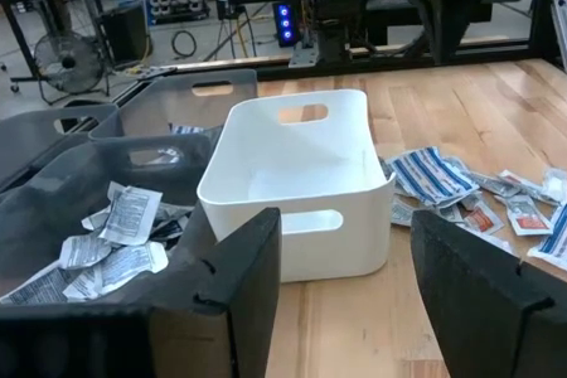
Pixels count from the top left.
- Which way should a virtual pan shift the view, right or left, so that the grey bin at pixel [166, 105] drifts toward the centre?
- Left
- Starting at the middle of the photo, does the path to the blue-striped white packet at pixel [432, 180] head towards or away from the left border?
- Away from
